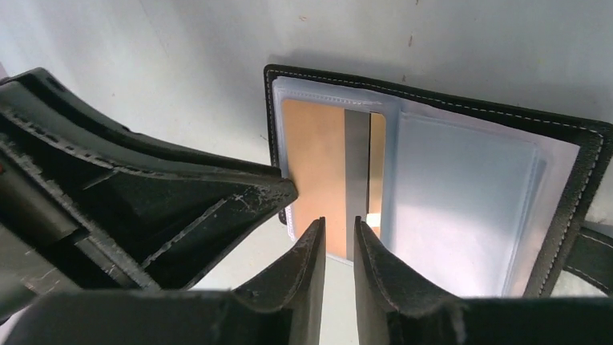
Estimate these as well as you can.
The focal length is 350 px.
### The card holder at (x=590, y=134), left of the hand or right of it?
right

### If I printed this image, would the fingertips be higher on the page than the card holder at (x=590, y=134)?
no

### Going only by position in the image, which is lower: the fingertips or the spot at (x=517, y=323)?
the spot at (x=517, y=323)

